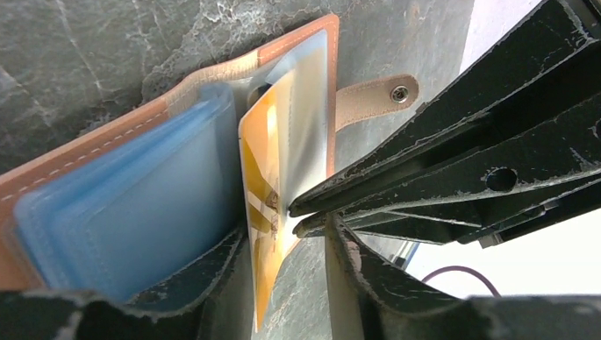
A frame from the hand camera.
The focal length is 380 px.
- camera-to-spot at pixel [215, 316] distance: 7.5 centimetres
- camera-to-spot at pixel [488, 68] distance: 13.4 centimetres
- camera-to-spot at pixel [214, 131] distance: 11.1 centimetres
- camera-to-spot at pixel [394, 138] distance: 14.8 centimetres
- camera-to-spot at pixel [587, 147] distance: 11.4 centimetres
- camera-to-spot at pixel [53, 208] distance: 7.2 centimetres
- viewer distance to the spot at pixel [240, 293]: 10.9 centimetres
